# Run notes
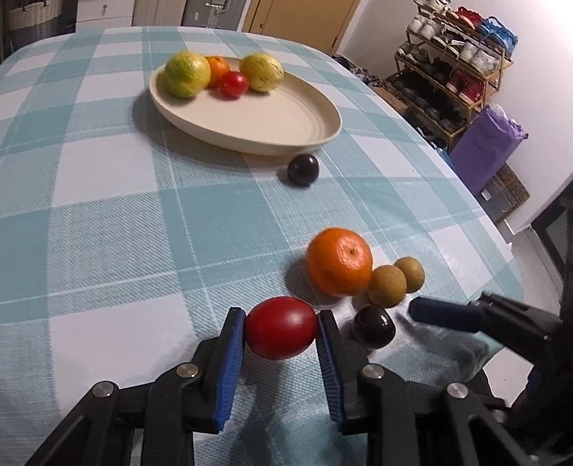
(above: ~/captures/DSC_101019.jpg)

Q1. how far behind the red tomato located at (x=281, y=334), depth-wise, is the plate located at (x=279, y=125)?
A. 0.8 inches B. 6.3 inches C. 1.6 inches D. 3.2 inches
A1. B. 6.3 inches

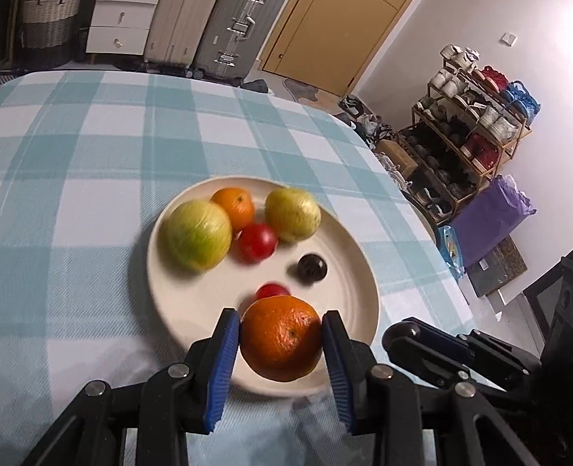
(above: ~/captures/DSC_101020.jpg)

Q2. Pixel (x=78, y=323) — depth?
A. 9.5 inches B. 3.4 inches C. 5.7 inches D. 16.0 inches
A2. C. 5.7 inches

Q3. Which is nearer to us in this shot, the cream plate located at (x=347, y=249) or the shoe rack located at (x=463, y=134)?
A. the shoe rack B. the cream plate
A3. B. the cream plate

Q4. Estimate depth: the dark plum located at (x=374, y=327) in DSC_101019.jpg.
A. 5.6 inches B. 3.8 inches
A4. A. 5.6 inches

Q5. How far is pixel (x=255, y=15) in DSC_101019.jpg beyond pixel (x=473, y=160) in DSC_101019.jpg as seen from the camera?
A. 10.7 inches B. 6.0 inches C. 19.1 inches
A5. C. 19.1 inches

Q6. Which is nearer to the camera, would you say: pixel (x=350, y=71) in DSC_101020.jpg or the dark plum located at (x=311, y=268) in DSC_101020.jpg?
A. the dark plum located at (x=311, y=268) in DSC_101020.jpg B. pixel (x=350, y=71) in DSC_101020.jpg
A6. A. the dark plum located at (x=311, y=268) in DSC_101020.jpg

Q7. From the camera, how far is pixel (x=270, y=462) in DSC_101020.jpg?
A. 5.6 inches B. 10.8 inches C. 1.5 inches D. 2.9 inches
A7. A. 5.6 inches

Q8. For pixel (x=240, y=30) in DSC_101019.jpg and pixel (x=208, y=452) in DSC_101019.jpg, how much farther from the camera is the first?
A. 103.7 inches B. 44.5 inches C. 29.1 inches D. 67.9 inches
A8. D. 67.9 inches

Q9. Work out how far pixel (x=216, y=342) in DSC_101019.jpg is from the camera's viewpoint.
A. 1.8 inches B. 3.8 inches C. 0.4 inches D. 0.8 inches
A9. B. 3.8 inches

